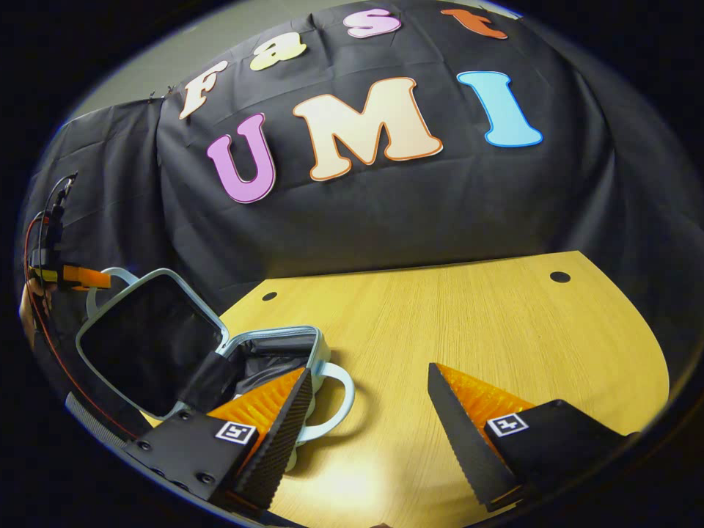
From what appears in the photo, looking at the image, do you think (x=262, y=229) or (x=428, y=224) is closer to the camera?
(x=428, y=224)

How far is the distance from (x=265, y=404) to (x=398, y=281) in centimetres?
57.1

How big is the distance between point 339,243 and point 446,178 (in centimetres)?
38.0

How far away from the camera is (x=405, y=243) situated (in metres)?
0.661

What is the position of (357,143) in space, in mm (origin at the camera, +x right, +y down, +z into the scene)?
(10, -373, 560)

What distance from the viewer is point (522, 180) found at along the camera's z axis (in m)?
0.476

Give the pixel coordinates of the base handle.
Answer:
(337, 402)

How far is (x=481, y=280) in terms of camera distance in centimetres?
52.8

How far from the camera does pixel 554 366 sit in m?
0.230

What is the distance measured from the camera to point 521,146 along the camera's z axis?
0.431 meters

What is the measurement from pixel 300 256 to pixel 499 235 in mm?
631

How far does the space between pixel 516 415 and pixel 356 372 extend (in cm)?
35.6

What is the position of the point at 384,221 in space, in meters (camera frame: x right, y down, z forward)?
(0.091, -0.136, 0.647)

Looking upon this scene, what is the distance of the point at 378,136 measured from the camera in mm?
538

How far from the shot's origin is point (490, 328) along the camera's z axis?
37.0 centimetres

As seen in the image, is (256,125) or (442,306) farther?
(256,125)

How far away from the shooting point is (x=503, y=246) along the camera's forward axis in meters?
0.578

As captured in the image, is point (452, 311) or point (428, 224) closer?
point (452, 311)
